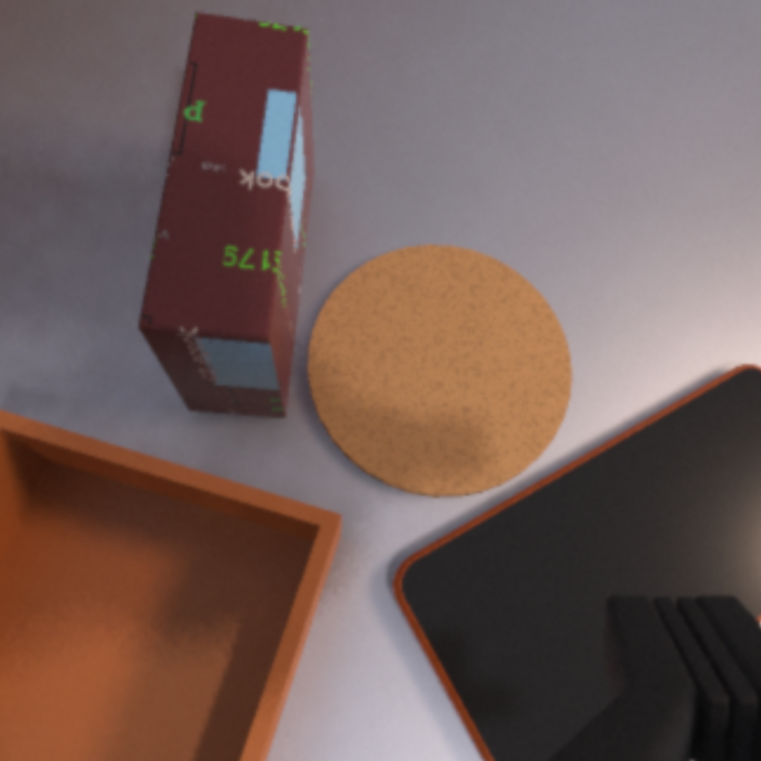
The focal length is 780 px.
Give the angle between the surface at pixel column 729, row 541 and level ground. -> Approx. 0°
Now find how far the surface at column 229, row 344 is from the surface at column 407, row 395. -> Approx. 3 inches
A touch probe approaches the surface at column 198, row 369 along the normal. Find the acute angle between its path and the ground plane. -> Approx. 0°
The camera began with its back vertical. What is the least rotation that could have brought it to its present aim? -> Approx. 71°
